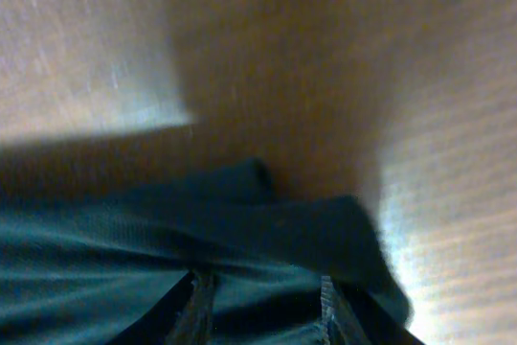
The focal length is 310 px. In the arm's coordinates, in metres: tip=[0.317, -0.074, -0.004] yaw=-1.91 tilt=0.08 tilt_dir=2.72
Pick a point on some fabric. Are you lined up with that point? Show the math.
Fabric: at (76, 264)
Spot straight below the gripper: (267, 285)
Error right in the picture ~ -0.056 m
Error up in the picture ~ 0.010 m
Picture right, in the arm's axes = (cos(yaw), sin(yaw)) = (cos(-1.91), sin(-1.91)) = (-0.333, -0.943)
Picture up, in the arm's axes = (-sin(yaw), cos(yaw)) = (0.943, -0.333)
Move = error right * picture right + error up * picture up = -0.056 * (-0.333, -0.943) + 0.010 * (0.943, -0.333) = (0.028, 0.049) m
New position = tip + move = (0.317, -0.074) + (0.028, 0.049) = (0.345, -0.025) m
Distance to move = sqrt(0.028**2 + 0.049**2) = 0.056 m
Lined up (within 0.02 m)? 0.056 >= 0.02, so no
